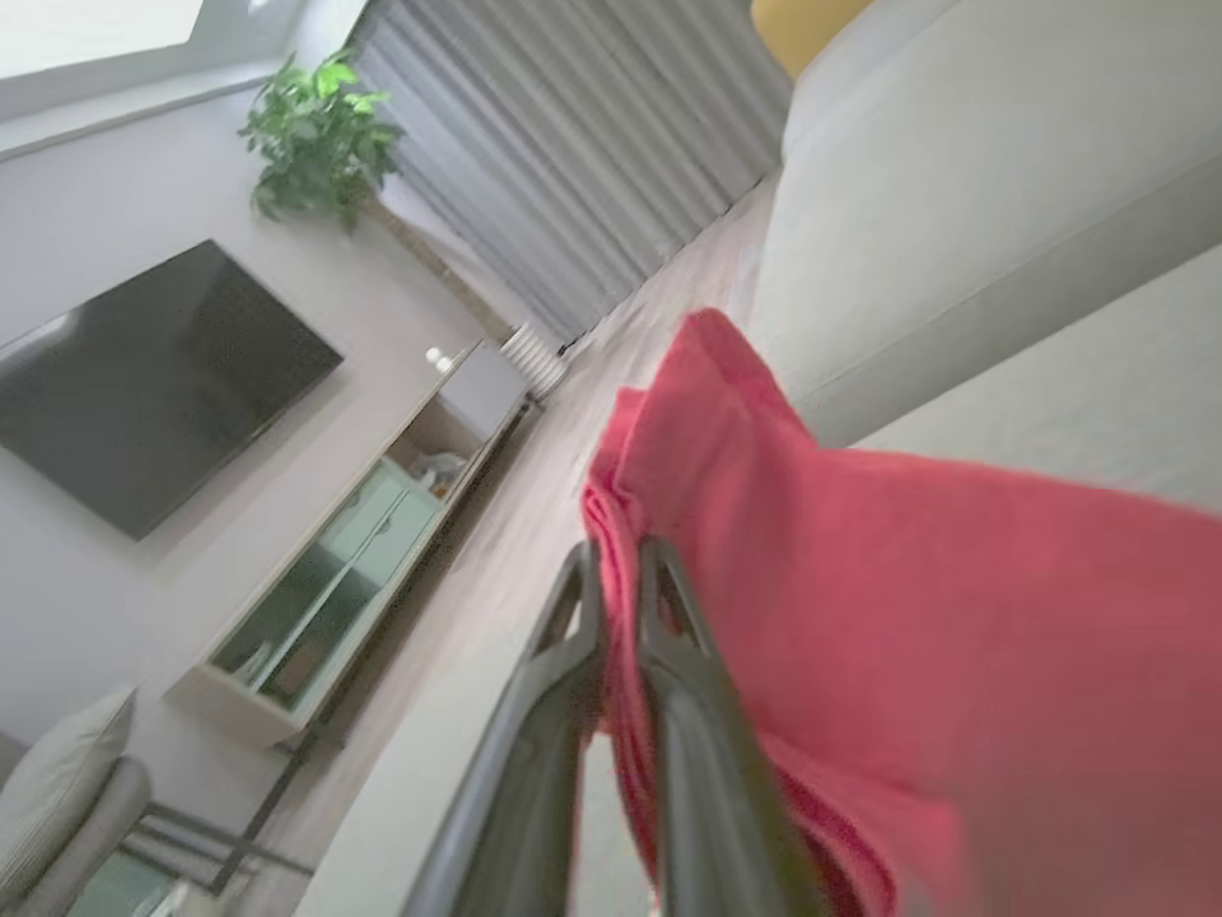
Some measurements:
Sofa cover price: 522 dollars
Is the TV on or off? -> The TV looks switched off, with a dark screen.
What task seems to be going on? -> Picking up or folding red cloth
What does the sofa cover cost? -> The sofa cover costs 522 dollars.
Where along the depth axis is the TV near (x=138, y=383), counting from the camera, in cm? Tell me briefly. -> About 213cm.
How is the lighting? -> The room is brightly lit, with daylight coming from the window at the top left.
